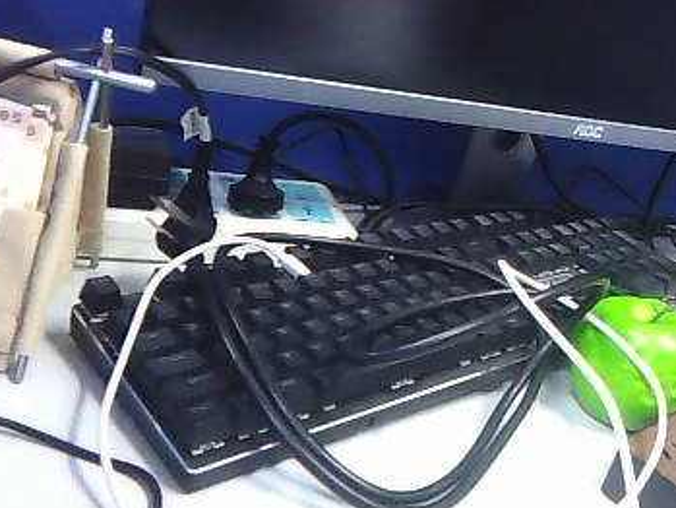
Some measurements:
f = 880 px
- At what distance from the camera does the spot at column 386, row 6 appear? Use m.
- I'd estimate 0.531 metres.
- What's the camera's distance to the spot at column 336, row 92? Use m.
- It's 0.544 metres away.
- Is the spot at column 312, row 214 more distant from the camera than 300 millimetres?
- yes
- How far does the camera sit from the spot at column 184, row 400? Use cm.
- Depth: 41.4 centimetres.
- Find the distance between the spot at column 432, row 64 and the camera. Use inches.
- The spot at column 432, row 64 sits about 22.0 inches away.
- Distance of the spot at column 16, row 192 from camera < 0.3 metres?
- no
